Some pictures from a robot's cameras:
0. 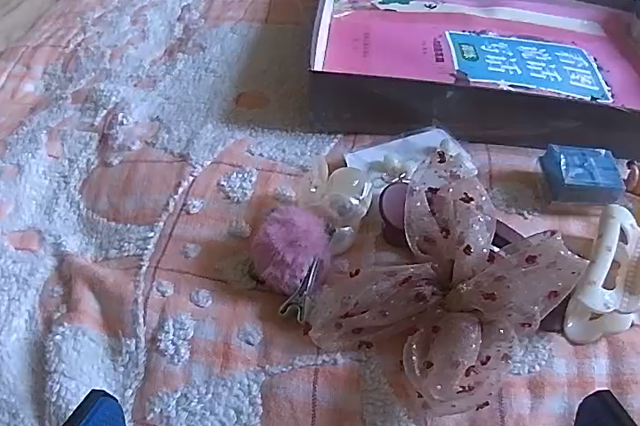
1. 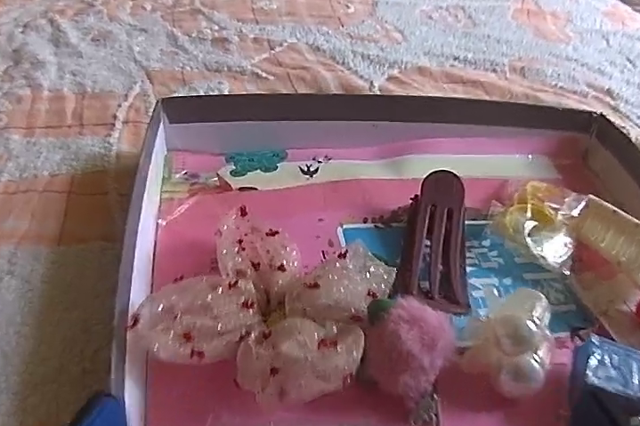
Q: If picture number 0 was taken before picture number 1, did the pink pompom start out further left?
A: yes
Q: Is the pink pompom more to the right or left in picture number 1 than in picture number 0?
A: right
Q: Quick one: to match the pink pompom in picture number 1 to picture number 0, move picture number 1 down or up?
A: up
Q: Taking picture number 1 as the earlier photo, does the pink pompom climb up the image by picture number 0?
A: yes
